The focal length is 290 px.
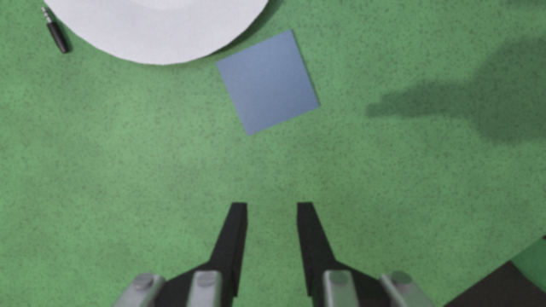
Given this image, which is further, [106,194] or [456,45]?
[106,194]

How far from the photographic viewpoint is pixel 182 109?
25.9 cm

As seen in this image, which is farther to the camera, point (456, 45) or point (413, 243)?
point (413, 243)

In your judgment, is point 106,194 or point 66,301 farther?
point 66,301

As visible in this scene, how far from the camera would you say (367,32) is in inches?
9.34

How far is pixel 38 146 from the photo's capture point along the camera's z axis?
0.273 metres

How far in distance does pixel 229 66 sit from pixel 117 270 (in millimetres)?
239

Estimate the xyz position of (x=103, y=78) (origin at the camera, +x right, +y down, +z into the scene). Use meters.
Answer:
(-0.150, -0.067, 0.255)

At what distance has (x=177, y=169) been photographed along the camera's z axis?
272 millimetres

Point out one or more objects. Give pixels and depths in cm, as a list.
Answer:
- plug (55, 32): 24.1 cm
- tile (268, 83): 24.6 cm

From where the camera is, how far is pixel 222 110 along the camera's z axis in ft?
0.844

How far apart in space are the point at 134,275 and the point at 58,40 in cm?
23.2

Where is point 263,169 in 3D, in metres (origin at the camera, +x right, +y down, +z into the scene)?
(-0.009, 0.015, 0.268)

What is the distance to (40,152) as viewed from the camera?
274 millimetres

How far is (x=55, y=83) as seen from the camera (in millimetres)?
258

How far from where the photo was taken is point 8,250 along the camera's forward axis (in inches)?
11.83

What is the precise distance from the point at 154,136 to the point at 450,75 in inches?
10.41
